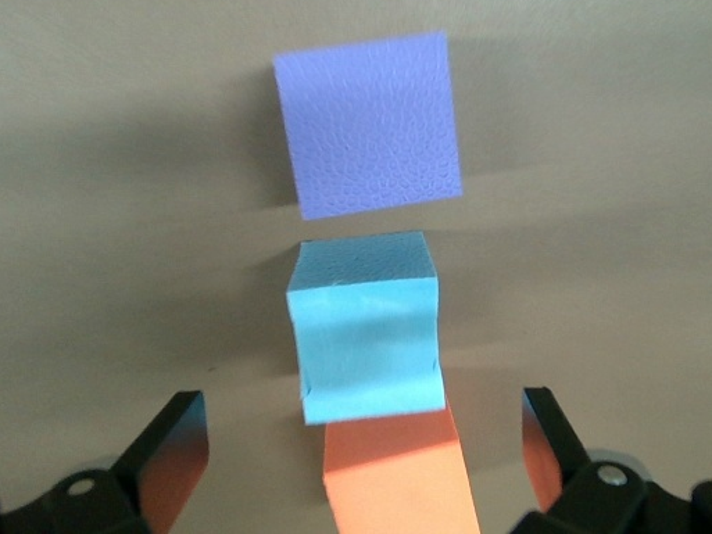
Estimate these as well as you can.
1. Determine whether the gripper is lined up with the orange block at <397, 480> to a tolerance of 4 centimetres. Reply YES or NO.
NO
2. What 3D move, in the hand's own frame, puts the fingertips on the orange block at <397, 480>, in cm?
right: 1.0 centimetres, down: 6.7 centimetres, forward: 5.8 centimetres
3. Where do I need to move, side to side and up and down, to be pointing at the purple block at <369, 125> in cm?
right: 0.1 centimetres, up: 8.3 centimetres
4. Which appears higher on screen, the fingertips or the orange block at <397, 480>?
the fingertips
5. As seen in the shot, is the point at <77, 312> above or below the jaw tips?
above
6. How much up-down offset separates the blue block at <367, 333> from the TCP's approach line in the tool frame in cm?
up: 0.8 centimetres
